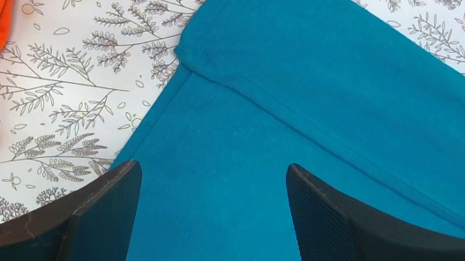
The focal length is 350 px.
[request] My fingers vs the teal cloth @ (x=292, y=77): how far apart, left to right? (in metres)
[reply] right by 0.060
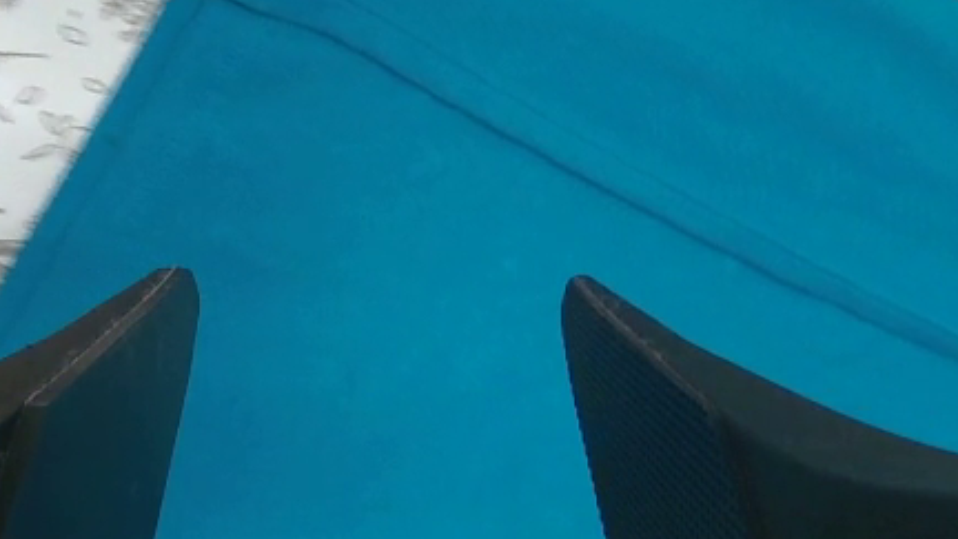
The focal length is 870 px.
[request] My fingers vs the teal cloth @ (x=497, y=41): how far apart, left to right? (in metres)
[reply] right by 0.035
